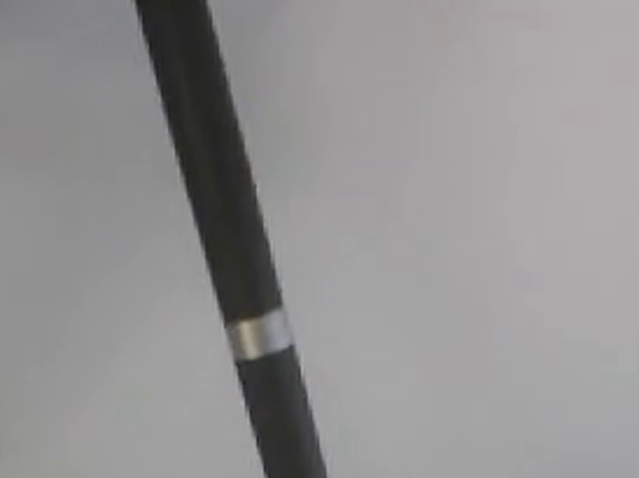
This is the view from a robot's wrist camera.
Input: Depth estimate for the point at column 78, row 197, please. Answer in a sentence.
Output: The distance between the lens and the point at column 78, row 197 is 0.210 meters.
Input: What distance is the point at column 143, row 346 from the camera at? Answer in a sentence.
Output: The point at column 143, row 346 sits 0.213 meters from the camera.
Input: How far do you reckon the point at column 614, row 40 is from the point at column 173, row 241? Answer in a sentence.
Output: Measured point to point, the point at column 614, row 40 and the point at column 173, row 241 are 0.091 meters apart.
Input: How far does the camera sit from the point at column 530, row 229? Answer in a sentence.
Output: The point at column 530, row 229 sits 0.221 meters from the camera.
